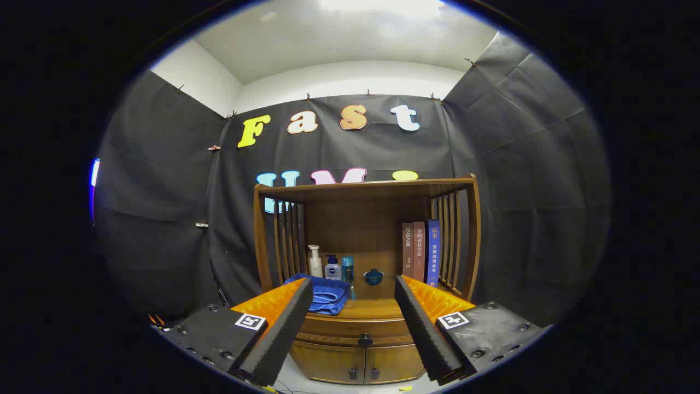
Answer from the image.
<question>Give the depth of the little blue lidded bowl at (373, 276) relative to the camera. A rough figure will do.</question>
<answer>about 0.59 m</answer>
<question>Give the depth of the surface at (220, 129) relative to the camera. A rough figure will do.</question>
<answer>about 1.15 m</answer>
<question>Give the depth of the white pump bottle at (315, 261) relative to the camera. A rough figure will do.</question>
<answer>about 0.62 m</answer>
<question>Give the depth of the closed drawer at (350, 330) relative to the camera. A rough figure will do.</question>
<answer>about 0.34 m</answer>
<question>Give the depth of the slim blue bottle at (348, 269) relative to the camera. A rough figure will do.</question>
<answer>about 0.59 m</answer>
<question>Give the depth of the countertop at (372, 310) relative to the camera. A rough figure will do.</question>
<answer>about 0.40 m</answer>
